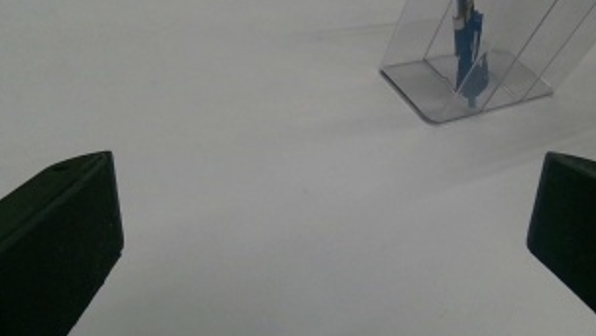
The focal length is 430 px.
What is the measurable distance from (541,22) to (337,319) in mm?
188

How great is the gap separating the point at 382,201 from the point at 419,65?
0.097m

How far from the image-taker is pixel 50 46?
241 millimetres

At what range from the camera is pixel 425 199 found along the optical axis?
21.7 cm

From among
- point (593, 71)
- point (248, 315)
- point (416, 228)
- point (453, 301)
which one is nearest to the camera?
point (248, 315)

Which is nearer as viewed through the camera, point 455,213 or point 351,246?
point 351,246

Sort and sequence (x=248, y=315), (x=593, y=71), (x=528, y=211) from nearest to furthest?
(x=248, y=315), (x=528, y=211), (x=593, y=71)

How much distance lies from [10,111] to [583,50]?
33.0 cm

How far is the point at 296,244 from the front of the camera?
0.609 feet

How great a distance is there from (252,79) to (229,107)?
3.0 cm

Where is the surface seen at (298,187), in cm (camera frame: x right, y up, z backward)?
(0.0, -0.9, -20.7)

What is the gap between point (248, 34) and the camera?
0.941 ft

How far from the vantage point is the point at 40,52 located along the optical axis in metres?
0.236

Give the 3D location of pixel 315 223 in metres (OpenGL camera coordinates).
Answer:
(0.008, -0.025, -0.195)

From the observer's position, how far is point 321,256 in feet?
0.604

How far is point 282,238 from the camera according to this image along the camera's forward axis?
0.611ft

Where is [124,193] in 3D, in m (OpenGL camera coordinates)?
(-0.076, -0.011, -0.186)

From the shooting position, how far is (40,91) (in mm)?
216

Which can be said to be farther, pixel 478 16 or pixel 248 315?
pixel 478 16

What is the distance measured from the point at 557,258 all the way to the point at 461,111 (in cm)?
18.7

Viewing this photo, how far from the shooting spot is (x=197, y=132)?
218mm

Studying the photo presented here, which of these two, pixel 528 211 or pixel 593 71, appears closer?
pixel 528 211

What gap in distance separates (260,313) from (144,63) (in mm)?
161
